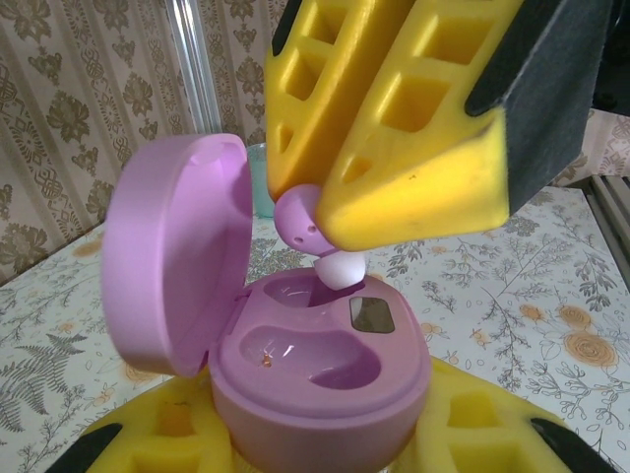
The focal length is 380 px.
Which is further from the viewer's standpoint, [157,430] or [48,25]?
[48,25]

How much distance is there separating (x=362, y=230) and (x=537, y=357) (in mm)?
332

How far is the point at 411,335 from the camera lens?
7.1cm

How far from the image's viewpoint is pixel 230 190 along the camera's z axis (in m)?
0.10

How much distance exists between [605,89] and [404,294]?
13.11 inches

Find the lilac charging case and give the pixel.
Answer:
[325, 378]

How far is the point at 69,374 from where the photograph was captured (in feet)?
1.15

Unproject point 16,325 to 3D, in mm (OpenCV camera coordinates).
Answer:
(-331, 97, 416)

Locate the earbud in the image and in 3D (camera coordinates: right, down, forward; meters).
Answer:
(300, 220), at (-0.004, -0.004, 0.080)

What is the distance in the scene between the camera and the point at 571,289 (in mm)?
402

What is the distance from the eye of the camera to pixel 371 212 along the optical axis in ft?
0.24

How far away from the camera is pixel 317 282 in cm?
9.7

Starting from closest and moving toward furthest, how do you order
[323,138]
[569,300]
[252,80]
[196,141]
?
[196,141], [323,138], [569,300], [252,80]

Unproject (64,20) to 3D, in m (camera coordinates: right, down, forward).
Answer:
(-0.355, -0.303, 0.530)

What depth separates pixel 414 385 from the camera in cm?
6.0

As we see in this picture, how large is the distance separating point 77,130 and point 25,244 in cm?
18.1

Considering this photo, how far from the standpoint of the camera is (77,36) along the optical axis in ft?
1.80

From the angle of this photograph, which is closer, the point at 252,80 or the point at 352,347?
the point at 352,347

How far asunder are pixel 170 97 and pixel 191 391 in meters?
0.78
